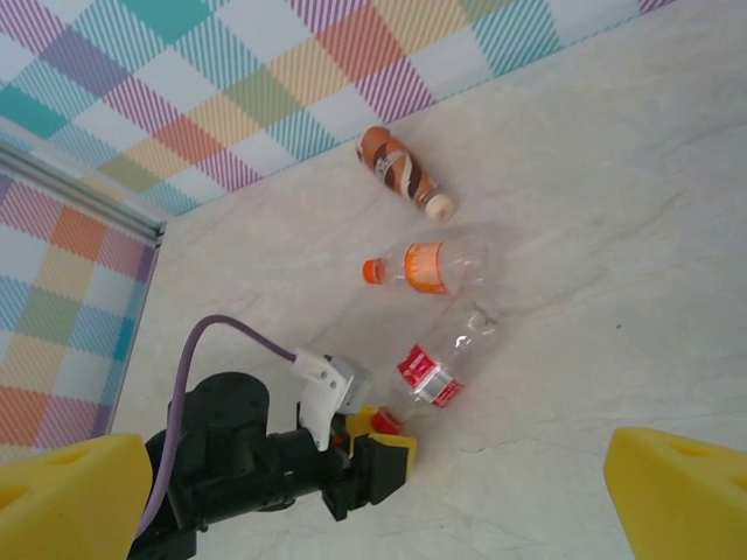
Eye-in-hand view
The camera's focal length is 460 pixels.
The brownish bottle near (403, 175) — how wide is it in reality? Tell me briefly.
0.047 m or so.
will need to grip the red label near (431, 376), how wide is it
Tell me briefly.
Close to 0.034 m.
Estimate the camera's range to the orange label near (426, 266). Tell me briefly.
0.476 m or so.
